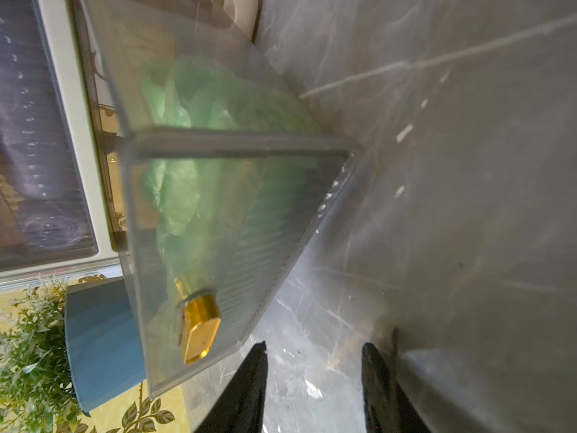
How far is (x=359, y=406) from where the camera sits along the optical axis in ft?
0.353

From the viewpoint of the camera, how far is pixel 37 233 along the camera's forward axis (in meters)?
0.179

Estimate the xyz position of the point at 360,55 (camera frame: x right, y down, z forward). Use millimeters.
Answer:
(27, -55, 88)

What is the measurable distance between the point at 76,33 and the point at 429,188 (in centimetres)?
16.2

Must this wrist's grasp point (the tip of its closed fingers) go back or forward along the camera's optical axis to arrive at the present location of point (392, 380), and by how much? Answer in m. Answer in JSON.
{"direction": "back", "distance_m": 0.025}

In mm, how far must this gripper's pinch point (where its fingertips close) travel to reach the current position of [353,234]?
48

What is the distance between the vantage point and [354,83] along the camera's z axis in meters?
0.092

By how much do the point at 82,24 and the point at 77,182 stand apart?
90 mm

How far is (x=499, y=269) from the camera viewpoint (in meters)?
0.059

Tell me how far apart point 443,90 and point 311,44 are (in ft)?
0.216

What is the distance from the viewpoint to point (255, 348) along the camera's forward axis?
90 millimetres

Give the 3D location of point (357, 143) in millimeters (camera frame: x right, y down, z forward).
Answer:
(27, -27, 93)

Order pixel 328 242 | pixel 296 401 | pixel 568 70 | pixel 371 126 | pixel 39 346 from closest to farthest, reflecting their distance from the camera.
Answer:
pixel 568 70 → pixel 371 126 → pixel 328 242 → pixel 296 401 → pixel 39 346

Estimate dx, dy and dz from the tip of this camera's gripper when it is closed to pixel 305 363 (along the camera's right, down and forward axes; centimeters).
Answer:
(0.2, 2.9, 4.6)

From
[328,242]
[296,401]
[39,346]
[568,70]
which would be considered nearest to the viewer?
[568,70]

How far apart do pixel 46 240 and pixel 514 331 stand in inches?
10.19

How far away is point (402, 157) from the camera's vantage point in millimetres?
78

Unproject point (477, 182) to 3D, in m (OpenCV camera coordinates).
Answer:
(0.051, -0.009, 0.062)

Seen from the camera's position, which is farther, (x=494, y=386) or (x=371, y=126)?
(x=371, y=126)

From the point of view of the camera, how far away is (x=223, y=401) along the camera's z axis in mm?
68

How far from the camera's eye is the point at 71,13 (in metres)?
0.114

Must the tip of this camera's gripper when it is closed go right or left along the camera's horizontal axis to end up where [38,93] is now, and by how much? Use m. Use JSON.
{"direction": "left", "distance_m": 0.132}

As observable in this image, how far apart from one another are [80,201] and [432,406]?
22.5cm

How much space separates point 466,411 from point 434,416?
0.013 m

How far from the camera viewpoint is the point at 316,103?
0.109 m

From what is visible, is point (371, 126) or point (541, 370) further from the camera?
point (371, 126)

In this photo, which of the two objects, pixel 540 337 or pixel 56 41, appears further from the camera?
pixel 56 41
